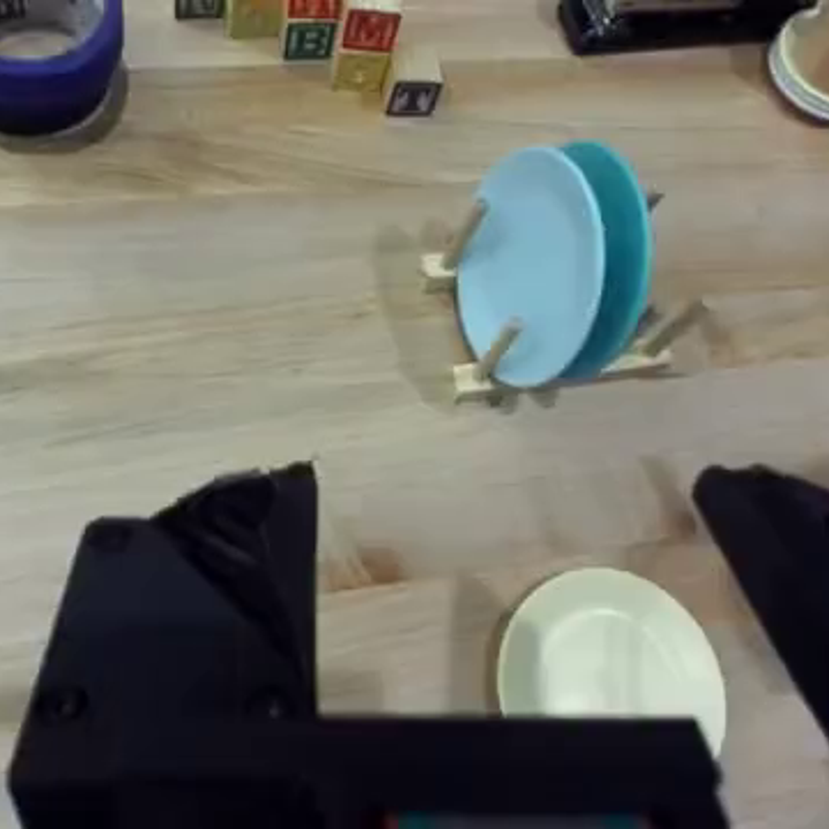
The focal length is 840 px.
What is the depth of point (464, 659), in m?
0.404
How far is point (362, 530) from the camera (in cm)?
41.9
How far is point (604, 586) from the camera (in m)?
0.426
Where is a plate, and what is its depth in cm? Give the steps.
Position in the image: (604, 648)
Edges: (508, 631), (720, 673)
Span in the image = √((720 − 508)² + (673 − 631)²) = 216 px
True span ≈ 11.1 cm
Depth = focal length × true span / span in the image = 840 × 11.1 / 216 = 43.2 cm
